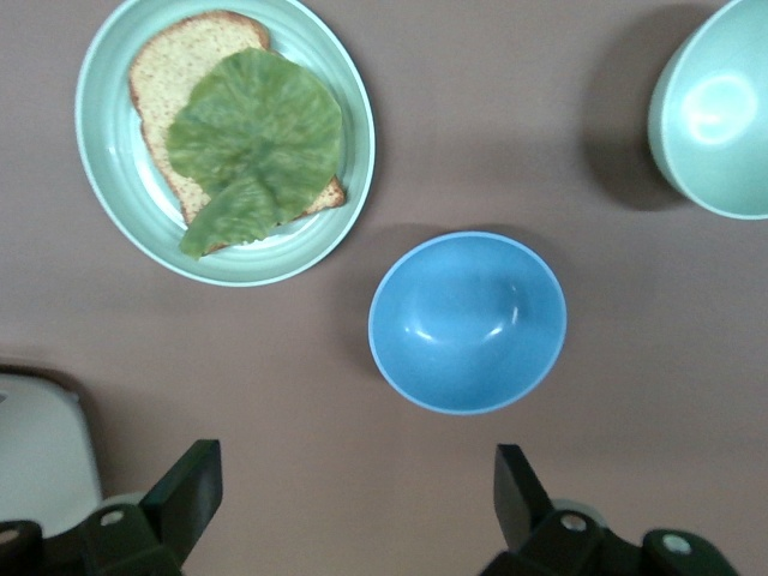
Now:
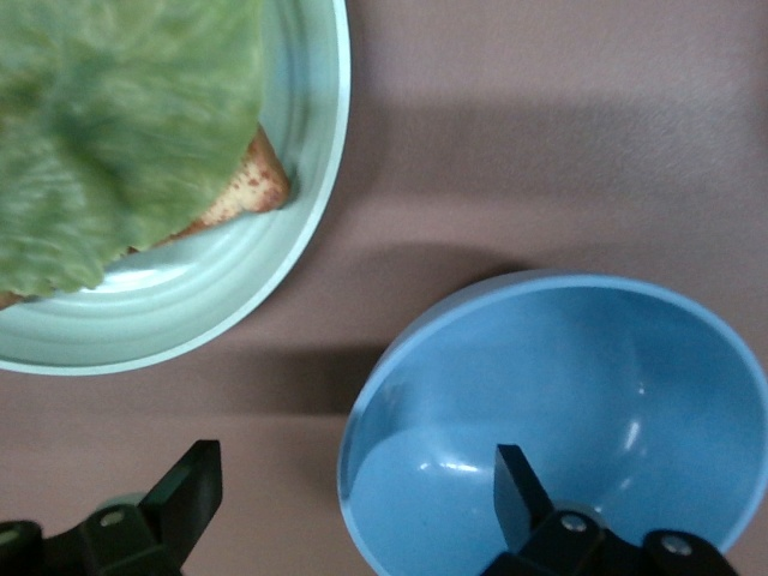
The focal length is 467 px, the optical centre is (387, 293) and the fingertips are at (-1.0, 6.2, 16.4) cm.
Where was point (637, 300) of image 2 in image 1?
[502, 246]
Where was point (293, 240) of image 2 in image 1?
[347, 220]
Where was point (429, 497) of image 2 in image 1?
[410, 352]
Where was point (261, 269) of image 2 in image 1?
[330, 235]
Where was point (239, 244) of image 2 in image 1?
[319, 223]
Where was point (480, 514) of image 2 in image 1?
[435, 360]
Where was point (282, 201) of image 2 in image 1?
[343, 202]
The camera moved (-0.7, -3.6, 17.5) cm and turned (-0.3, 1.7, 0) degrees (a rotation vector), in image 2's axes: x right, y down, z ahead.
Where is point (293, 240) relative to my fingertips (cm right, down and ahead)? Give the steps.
Same point in image 1: (347, 220)
Lens distortion: small
Corrected for the turn = (347, 220) rotated by (0.3, -1.7, 0) degrees = (333, 217)
Shift in x = 333 − 293 = 40 px
Pixels from centre = 333 − 387 = -54 px
Depth = (focal length × move right − pixels from centre × move ahead) / shift = (467 × (-0.7) − (-54) × 17.5) / 40 = (-326.9 − (-945)) / 40 = 618.1 / 40 = 15.5 cm
Right of the camera = (x − centre x) × depth / focal length = (293 − 387) × 15.5 / 467 = -3.1 cm
Down from the camera = (y − centre y) × depth / focal length = (240 − 293) × 15.5 / 467 = -1.8 cm
Offset = (right, down, depth) − fingertips = (-3.1, -1.8, 15.5) − (-1.0, 6.2, 16.4) = (-2.1, -8.0, -0.9) cm
Is that point where the fingertips would close? no
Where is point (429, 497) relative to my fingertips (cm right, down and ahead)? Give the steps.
Same point in image 1: (410, 352)
Lens distortion: small
Corrected for the turn = (410, 352) rotated by (0.3, -1.7, 0) degrees = (396, 349)
Shift in y = 349 − 497 = -148 px
Pixels from centre = 349 − 293 = 56 px
Depth = (focal length × move down − pixels from centre × move ahead) / shift = (467 × (-3.6) − 56 × 17.5) / (-148) = (-1681.2 − 980) / (-148) = -2661.2 / (-148) = 18.0 cm
Right of the camera = (x − centre x) × depth / focal length = (429 − 387) × 18.0 / 467 = 1.6 cm
Down from the camera = (y − centre y) × depth / focal length = (497 − 293) × 18.0 / 467 = 7.9 cm
Offset = (right, down, depth) − fingertips = (1.6, 7.9, 18.0) − (-1.0, 6.2, 16.4) = (2.6, 1.7, 1.6) cm
Is that point where the fingertips would close? no
